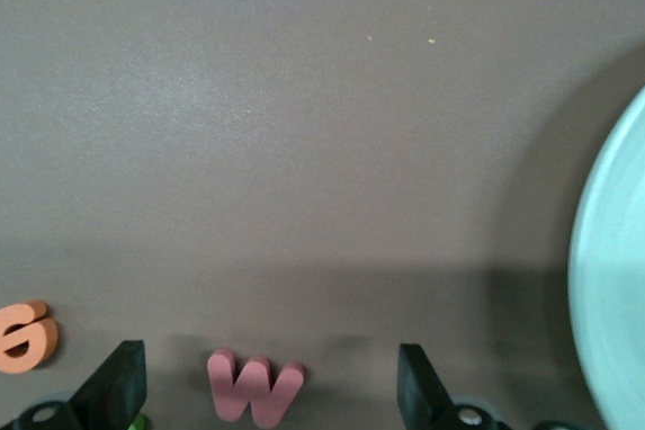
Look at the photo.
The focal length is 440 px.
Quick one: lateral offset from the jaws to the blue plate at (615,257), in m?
0.121 to the right
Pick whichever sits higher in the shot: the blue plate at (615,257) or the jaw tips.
the blue plate at (615,257)
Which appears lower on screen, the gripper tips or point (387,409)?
point (387,409)
